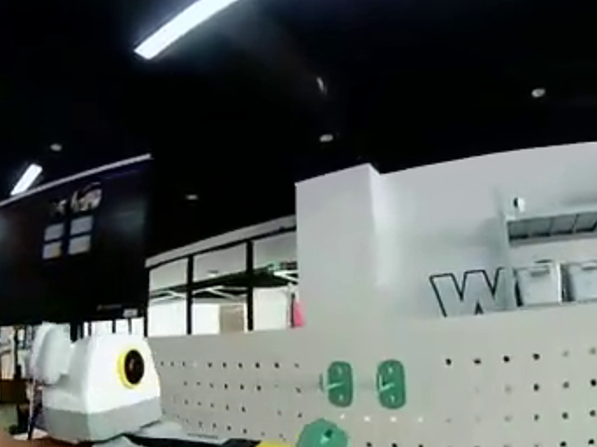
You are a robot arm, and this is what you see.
- is the point at x=510, y=195 closer than 1 meter to the camera
= No
- camera to the point at x=236, y=354 longer than camera to the point at x=313, y=56?
= No
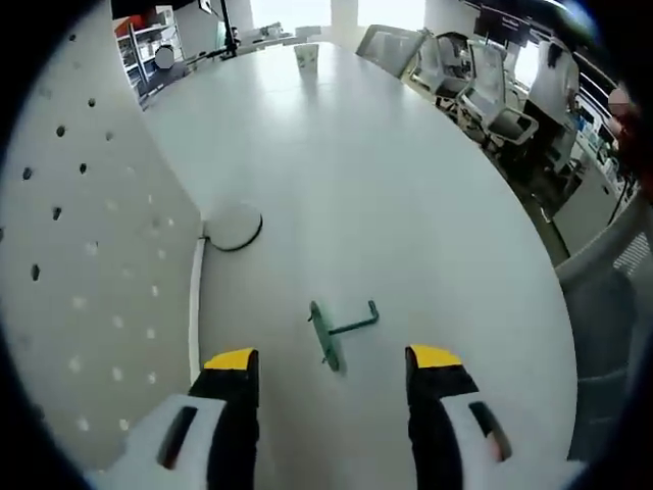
- is the point at x=301, y=170 closer than 0.13 meters to the camera
= No
- camera to the point at x=224, y=94 longer than camera to the point at x=369, y=255?
= Yes
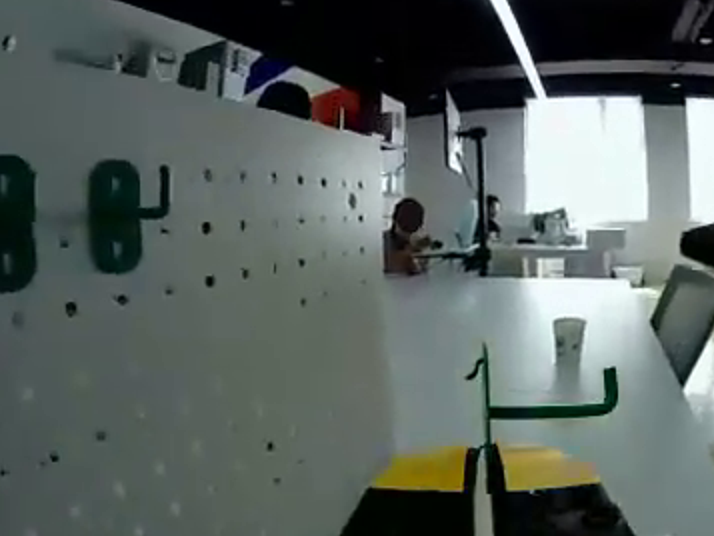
- is the point at x=287, y=421 closer than 0.4 meters to the camera
= Yes
- camera to the point at x=373, y=171 longer than camera to the point at x=553, y=287?
= No
